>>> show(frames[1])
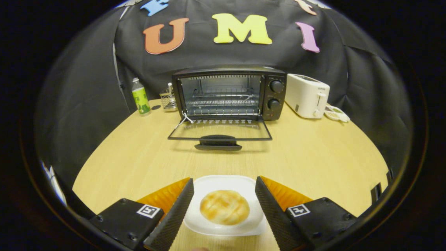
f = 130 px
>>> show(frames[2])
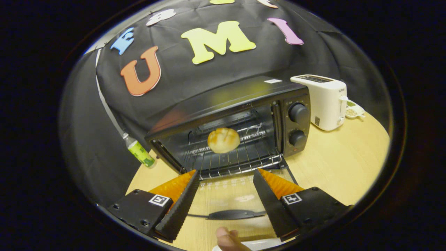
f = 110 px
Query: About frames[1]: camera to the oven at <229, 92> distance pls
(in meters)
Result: Roughly 0.545 m
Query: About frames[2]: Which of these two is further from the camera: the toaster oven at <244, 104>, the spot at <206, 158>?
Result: The spot at <206, 158>
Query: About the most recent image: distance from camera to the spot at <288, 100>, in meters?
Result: Roughly 0.146 m
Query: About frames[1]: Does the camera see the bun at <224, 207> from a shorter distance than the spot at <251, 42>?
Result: Yes
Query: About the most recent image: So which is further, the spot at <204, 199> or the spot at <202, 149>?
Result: The spot at <202, 149>
